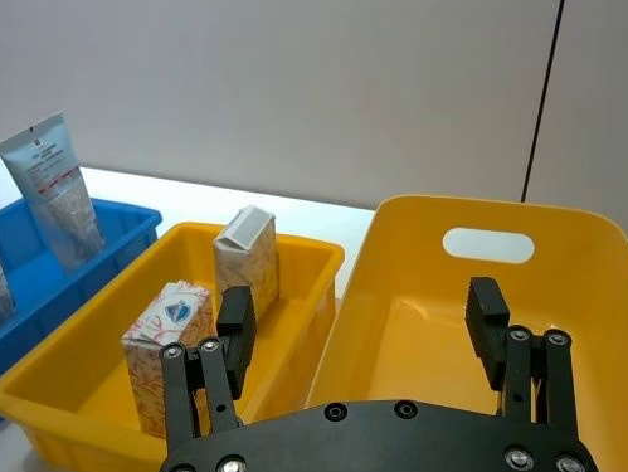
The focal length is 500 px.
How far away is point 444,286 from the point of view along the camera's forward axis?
0.480 meters

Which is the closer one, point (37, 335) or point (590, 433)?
point (590, 433)

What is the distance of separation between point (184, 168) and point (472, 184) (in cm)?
41.9

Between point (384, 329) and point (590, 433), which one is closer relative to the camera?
point (590, 433)

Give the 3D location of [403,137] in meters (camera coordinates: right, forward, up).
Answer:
(0.110, 0.607, 0.121)

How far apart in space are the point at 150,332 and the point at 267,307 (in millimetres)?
199

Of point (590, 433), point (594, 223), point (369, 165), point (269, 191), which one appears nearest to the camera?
point (590, 433)

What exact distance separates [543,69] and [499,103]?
0.183ft

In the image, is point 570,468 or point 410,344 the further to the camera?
point 410,344

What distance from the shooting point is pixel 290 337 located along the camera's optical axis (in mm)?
363

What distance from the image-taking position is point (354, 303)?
1.241 feet

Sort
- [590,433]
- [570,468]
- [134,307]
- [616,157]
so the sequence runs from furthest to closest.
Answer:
1. [616,157]
2. [134,307]
3. [590,433]
4. [570,468]

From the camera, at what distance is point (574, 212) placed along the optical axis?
0.414 m

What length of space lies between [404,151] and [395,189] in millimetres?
55

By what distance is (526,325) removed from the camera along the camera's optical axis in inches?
18.10

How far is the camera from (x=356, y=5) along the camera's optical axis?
545 mm

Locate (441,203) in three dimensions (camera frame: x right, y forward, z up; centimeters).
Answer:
(11.5, 44.2, 3.0)

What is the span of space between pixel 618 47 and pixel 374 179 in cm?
30.5

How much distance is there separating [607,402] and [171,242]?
15.83 inches

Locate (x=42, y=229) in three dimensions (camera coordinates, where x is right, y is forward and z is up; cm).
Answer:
(-26.5, 49.7, 0.6)

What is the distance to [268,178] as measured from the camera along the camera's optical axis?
71.0 cm

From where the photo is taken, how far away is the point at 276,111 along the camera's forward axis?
0.651 metres

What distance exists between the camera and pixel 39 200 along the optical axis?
466 millimetres
